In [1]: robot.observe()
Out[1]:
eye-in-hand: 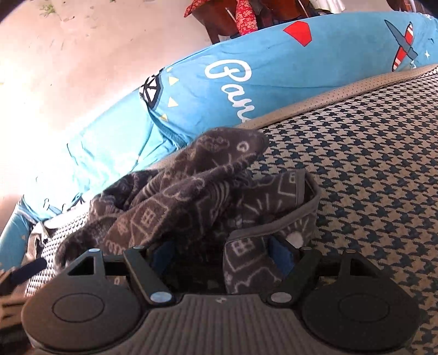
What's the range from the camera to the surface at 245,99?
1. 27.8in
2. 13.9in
2.
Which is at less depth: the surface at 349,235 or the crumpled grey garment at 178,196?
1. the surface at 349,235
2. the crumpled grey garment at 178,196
2.
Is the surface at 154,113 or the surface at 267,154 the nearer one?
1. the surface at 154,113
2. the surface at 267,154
2.
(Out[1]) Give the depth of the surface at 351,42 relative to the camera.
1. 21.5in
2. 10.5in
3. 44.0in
2.
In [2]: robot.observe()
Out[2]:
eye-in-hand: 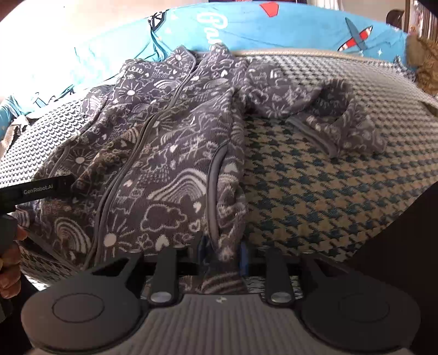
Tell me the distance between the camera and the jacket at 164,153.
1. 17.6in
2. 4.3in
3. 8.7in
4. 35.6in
3.
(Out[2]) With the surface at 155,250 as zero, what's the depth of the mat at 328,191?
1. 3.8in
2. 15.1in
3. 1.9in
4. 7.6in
3.
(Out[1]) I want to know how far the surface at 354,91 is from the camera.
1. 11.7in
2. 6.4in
1.
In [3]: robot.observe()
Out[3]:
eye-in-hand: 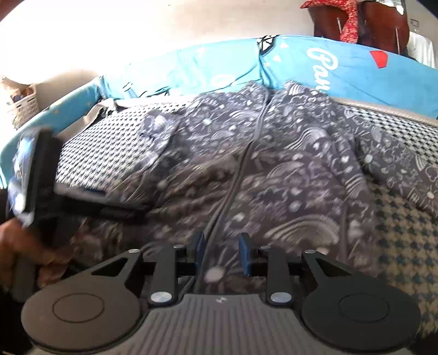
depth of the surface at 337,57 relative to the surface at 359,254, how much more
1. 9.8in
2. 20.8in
1.
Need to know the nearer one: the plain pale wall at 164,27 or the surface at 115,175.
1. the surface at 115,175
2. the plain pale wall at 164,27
1.
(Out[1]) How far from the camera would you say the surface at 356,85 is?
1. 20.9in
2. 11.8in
2.
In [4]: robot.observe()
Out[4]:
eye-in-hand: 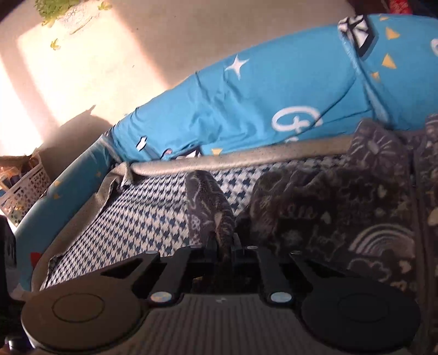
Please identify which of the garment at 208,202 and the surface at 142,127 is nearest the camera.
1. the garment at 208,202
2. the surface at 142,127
1.
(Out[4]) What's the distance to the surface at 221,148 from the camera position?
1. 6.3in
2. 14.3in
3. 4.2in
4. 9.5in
2.
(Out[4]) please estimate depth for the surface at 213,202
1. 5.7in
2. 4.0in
1.
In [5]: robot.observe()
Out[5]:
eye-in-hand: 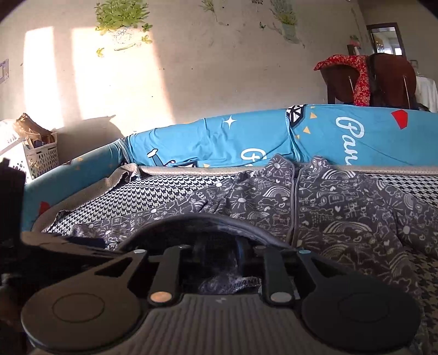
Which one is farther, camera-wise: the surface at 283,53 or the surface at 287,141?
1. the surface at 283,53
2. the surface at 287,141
1.
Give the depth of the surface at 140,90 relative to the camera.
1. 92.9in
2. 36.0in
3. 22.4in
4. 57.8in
2.
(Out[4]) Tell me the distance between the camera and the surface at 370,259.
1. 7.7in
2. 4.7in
2.
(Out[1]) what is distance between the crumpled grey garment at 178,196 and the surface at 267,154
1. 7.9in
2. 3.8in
1.
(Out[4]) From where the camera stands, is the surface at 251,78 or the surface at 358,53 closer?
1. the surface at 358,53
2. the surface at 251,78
1.
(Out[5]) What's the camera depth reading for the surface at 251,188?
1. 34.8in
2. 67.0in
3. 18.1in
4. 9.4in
3.
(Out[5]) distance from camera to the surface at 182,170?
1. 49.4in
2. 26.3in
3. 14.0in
2.
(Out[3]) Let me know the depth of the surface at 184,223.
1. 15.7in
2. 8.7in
2.
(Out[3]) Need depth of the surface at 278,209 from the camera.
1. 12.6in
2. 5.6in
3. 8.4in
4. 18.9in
3.
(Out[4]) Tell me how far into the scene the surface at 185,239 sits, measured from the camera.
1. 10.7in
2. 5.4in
1.
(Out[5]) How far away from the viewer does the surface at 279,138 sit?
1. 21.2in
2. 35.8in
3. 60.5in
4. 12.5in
1.
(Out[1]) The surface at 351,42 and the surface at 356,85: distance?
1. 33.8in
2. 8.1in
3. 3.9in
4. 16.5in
3.
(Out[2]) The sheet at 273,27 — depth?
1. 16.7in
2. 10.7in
1.
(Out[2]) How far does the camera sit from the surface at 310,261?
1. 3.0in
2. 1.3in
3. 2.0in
1.
